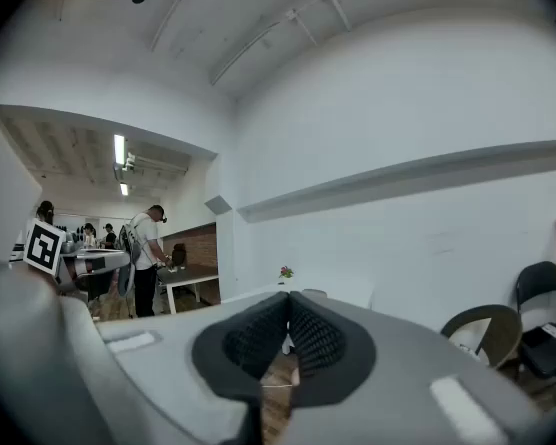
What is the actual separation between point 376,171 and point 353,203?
0.278m

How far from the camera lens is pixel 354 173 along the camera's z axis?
2.684ft

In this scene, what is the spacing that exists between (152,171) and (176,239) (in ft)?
6.722

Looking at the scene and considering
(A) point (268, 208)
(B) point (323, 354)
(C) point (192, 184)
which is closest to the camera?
(B) point (323, 354)

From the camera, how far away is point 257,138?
1442mm

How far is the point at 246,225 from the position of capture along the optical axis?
168.4 cm

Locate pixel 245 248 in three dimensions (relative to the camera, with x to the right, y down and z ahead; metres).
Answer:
(-0.356, 0.285, 1.629)

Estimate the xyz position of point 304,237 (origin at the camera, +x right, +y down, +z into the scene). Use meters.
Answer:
(0.218, 0.125, 1.228)

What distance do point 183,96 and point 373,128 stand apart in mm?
2020

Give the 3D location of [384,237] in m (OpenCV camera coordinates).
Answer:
(0.680, 0.102, 0.834)

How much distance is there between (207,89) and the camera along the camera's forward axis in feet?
5.002

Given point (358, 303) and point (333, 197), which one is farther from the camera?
point (333, 197)

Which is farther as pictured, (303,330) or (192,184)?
(192,184)

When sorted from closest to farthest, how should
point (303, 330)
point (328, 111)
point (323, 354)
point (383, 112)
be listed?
1. point (323, 354)
2. point (303, 330)
3. point (383, 112)
4. point (328, 111)

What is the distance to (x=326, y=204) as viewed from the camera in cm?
110.9

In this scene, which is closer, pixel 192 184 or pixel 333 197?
pixel 333 197

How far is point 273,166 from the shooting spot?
1265mm

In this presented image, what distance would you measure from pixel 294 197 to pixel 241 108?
1.550 m

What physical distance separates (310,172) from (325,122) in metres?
0.404

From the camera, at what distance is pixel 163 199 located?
5096 mm

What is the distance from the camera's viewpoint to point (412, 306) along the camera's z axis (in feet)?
2.218

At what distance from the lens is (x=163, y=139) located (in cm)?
122.5

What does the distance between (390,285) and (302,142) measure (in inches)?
47.38
